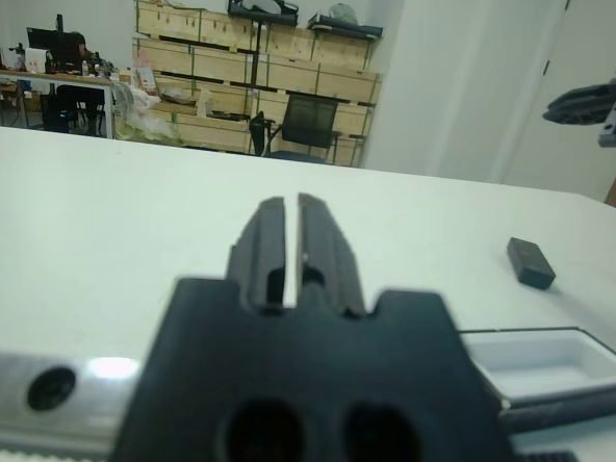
Looking through the camera, the spot at [614, 168] is about one hundred ninety-nine centimetres away.
The depth at the spot at [357, 236] is thirty-four centimetres.
The depth of the spot at [103, 50] is two hundred eighty-three centimetres.
In this image, the depth of the spot at [549, 227] is roughly fifty centimetres.
